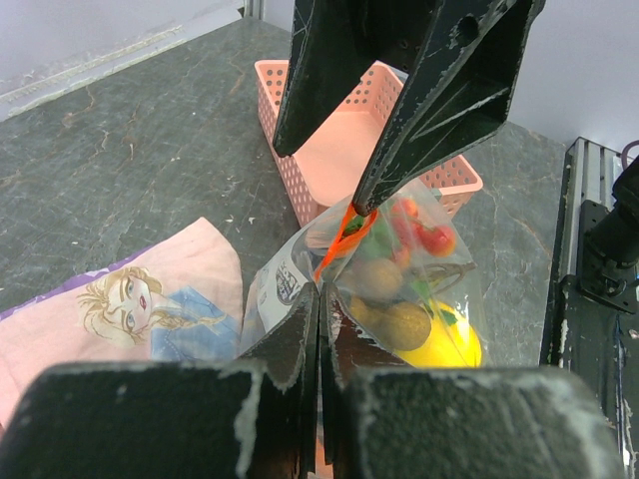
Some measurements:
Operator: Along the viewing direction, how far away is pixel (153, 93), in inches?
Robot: Somewhere near 23.3 in.
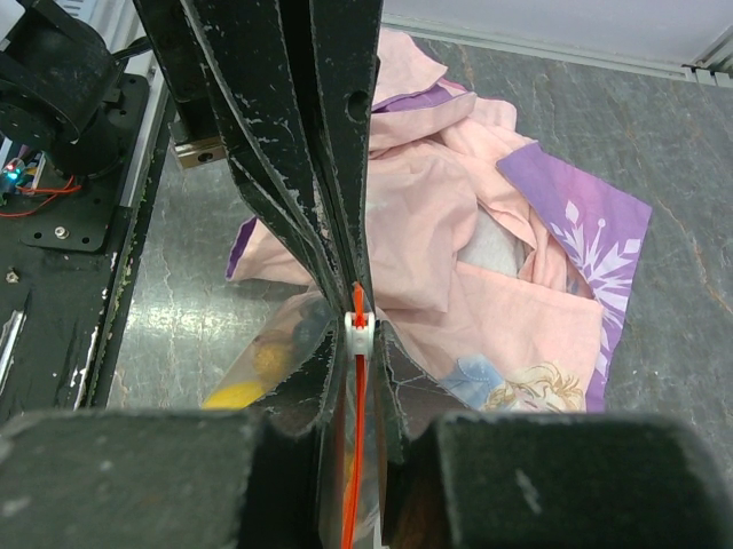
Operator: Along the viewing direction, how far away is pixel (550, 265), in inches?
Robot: Somewhere near 17.1 in.
